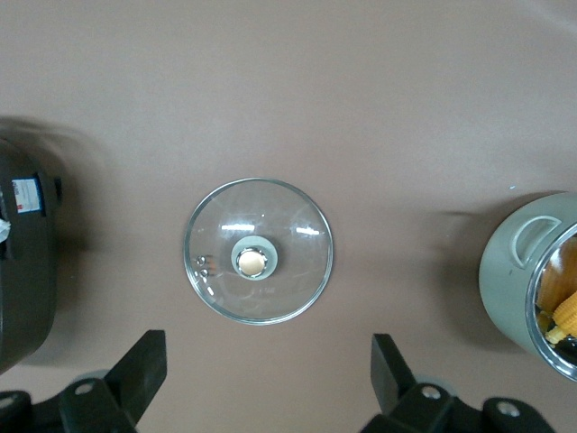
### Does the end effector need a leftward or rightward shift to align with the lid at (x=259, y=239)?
Horizontally, the lid at (x=259, y=239) is offset from the gripper to the left.

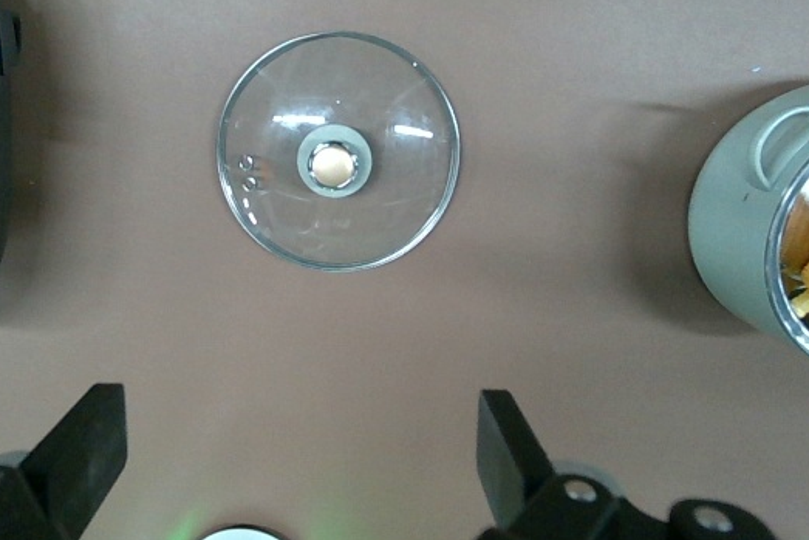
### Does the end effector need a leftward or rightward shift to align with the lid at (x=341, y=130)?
Horizontally, the lid at (x=341, y=130) is offset from the gripper to the right.

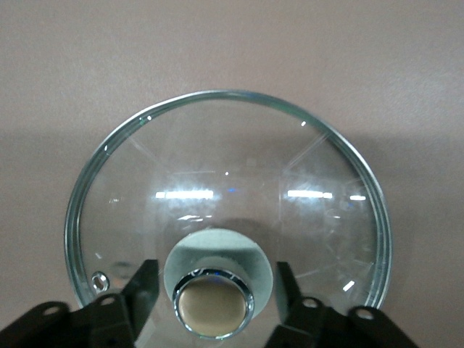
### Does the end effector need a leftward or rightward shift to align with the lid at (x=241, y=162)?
Horizontally, the lid at (x=241, y=162) is offset from the gripper to the right.

